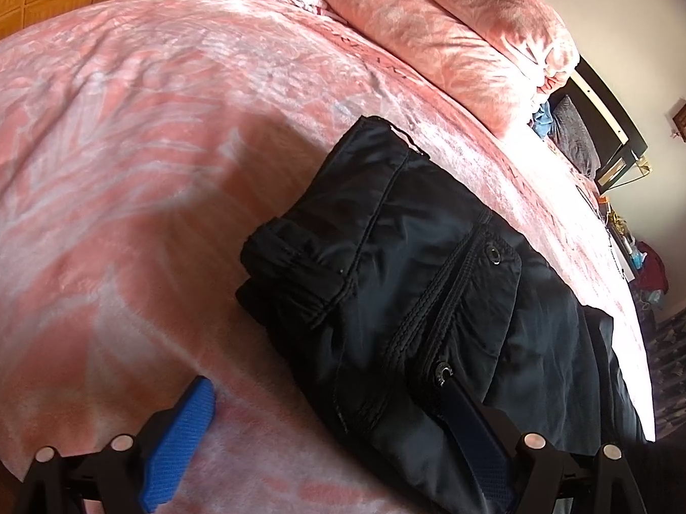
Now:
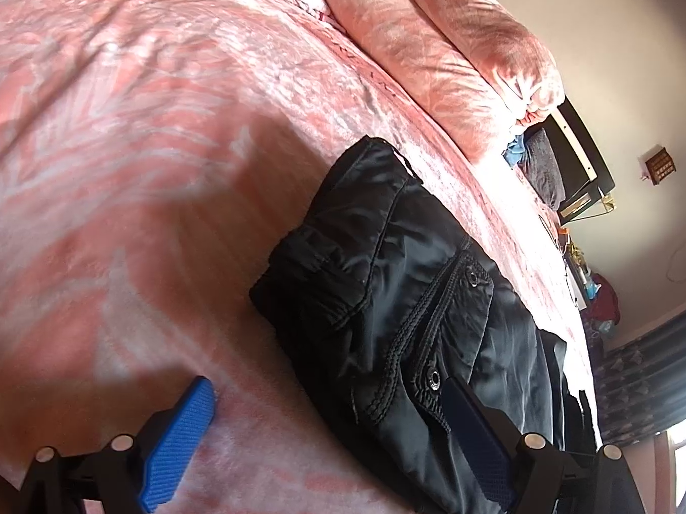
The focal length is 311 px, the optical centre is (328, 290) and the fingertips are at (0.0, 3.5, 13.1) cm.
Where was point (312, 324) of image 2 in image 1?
[288, 324]
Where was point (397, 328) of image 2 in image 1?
[400, 320]
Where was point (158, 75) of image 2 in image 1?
[144, 93]
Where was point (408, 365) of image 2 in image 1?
[414, 362]
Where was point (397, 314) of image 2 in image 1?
[399, 304]
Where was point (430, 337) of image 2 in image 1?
[442, 328]
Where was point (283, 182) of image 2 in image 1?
[278, 177]
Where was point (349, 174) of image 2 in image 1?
[339, 157]
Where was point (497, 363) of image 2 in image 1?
[530, 349]
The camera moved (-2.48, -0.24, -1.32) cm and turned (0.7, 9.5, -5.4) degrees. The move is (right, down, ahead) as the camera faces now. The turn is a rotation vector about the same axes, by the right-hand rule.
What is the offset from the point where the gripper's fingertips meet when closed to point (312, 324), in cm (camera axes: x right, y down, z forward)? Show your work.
Match in image 1: (288, 324)
Lens distortion: small
Corrected for the turn = (288, 324) rotated by (-0.7, -9.5, 5.4) degrees = (231, 323)
Parallax in x = 231 - 312 = -81 px
Pixels from centre = 231 - 328 = -97 px
Depth = (focal length * move right - pixels from centre * move ahead) / parallax = (311 * (-2.48) - (-97) * (-1.32)) / (-81) = (-771.28 - 128.04) / (-81) = -899.32 / (-81) = 11.1 cm
Right of the camera = (x - centre x) * depth / focal length = (312 - 328) * 11.1 / 311 = -0.6 cm
Down from the camera = (y - centre y) * depth / focal length = (324 - 290) * 11.1 / 311 = 1.2 cm
Offset = (right, down, depth) - fingertips = (-0.6, 1.2, 11.1) - (0.0, 3.5, 13.1) = (-0.6, -2.3, -2.0) cm
Between the fingers? no
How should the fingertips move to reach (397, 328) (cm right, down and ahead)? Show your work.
Match in image 1: (400, 320)
Lens distortion: small
Corrected for the turn = (400, 320) rotated by (-0.7, -9.5, 5.4) degrees = (344, 327)
Parallax in x = 344 - 397 = -53 px
Pixels from centre = 344 - 328 = 16 px
Depth = (focal length * move right - pixels from centre * move ahead) / parallax = (311 * (-2.48) - 16 * (-1.32)) / (-53) = (-771.28 - (-21.12)) / (-53) = -750.16 / (-53) = 14.2 cm
Right of the camera ≈ 3.3 cm
Down from the camera ≈ 1.8 cm
Offset = (right, down, depth) - fingertips = (3.3, 1.8, 14.2) - (0.0, 3.5, 13.1) = (3.3, -1.7, 1.1) cm
Between the fingers? no
